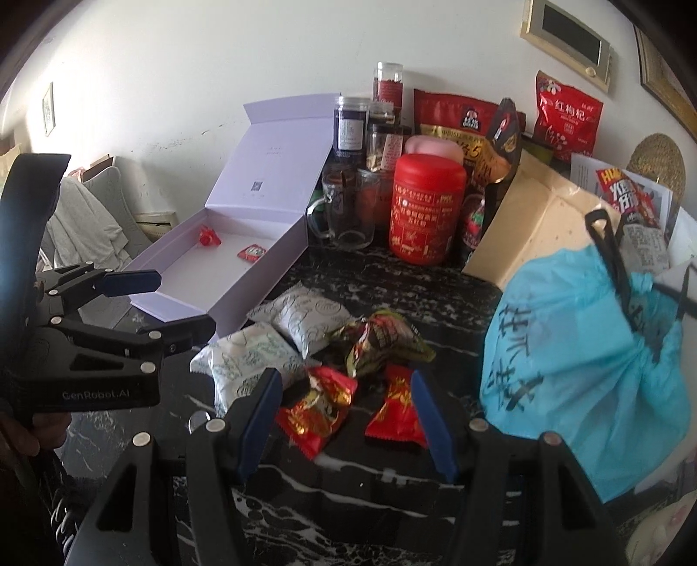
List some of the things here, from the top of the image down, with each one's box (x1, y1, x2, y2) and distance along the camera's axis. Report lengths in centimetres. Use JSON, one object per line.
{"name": "glass jar with lid", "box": [373, 62, 403, 124], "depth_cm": 37.6}
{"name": "red snack packet", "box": [414, 89, 526, 179], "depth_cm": 40.1}
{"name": "lavender gift box", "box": [128, 94, 336, 337], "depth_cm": 39.6}
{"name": "glass jar with lid", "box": [333, 96, 371, 165], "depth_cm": 34.4}
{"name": "glass jar with lid", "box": [368, 101, 395, 127], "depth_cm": 37.1}
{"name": "brown paper envelope", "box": [463, 151, 620, 290], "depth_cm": 27.3}
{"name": "red plastic canister", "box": [389, 154, 467, 265], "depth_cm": 30.8}
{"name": "glass mug", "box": [306, 164, 380, 250], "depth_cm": 37.4}
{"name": "red snack packet", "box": [199, 226, 221, 246], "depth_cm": 42.5}
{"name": "red snack packet", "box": [237, 244, 267, 263], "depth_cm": 39.4}
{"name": "white snack packet", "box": [247, 283, 353, 359], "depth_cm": 25.5}
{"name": "green snack packet", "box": [331, 310, 435, 377], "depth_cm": 23.2}
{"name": "white snack packet", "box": [190, 323, 307, 416], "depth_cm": 21.4}
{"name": "red snack packet", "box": [365, 364, 427, 448], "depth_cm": 20.3}
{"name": "red snack packet", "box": [275, 366, 358, 460], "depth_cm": 20.3}

